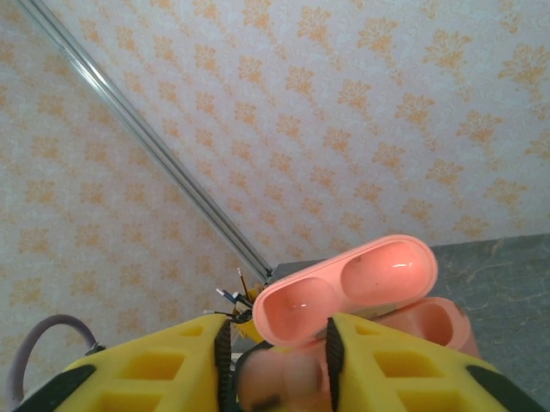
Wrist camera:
Determine the distance from pixel (286,337) to the open salmon case @ (361,287). 1.2 inches
How far off is pixel (198,121) from pixel (185,354)? 28.2 inches
How far from the camera would you say the open salmon case @ (361,287) is? 4.3 inches
